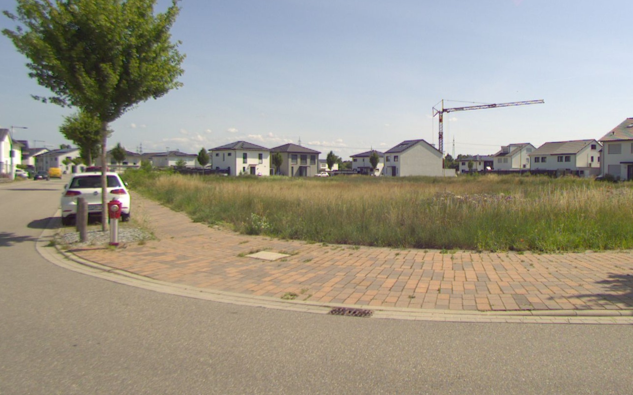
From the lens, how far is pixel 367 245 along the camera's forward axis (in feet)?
31.6

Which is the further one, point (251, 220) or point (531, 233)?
point (251, 220)

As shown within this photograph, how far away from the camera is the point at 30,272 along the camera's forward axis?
8113 mm

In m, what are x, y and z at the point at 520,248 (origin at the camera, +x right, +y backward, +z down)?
(3.82, -8.84, 0.92)

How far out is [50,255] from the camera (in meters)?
9.88

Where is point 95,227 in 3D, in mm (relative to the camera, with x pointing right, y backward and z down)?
(-5770, -13760, 750)

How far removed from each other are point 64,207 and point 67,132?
26075 millimetres

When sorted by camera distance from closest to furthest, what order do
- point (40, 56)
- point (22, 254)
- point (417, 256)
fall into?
point (417, 256) → point (22, 254) → point (40, 56)

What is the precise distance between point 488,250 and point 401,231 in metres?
1.78

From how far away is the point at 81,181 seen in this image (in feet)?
47.9

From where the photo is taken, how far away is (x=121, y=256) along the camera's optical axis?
9359mm

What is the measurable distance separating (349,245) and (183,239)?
12.6 ft

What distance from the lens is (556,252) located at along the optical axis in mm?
8442

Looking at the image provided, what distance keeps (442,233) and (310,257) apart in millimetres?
2675

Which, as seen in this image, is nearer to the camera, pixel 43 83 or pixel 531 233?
pixel 531 233

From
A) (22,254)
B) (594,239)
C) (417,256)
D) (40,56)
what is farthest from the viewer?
(40,56)

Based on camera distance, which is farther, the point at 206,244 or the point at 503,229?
the point at 206,244

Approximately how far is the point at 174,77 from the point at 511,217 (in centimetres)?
909

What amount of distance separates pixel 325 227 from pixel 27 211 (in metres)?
14.0

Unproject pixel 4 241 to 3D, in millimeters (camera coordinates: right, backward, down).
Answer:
(-6695, -11522, 913)

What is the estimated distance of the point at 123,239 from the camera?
37.2ft

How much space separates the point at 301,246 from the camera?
9798 millimetres

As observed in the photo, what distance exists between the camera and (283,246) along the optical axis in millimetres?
9800
